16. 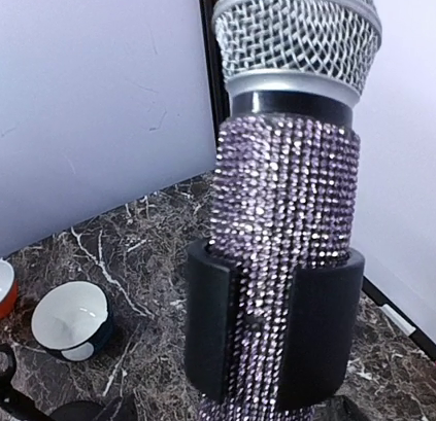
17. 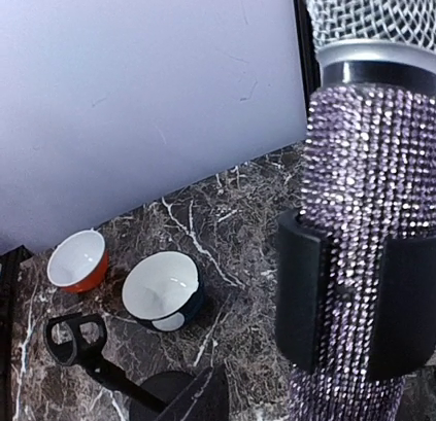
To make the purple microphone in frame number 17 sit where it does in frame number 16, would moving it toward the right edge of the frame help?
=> No.
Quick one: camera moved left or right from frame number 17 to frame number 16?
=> Right.
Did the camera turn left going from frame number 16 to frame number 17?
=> Yes.
